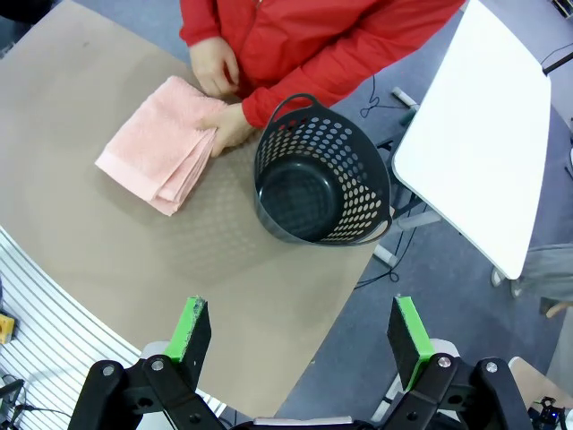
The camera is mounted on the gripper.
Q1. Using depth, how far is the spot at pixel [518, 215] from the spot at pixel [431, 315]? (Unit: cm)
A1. 97.2 centimeters

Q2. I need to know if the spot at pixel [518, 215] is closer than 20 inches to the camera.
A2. no

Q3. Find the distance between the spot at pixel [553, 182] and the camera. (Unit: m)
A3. 2.181 meters

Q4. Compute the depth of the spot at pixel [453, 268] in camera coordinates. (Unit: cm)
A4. 180.0 centimeters

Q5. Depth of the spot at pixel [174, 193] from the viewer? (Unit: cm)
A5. 63.0 centimeters

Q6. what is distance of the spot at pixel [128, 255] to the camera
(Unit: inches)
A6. 24.8 inches

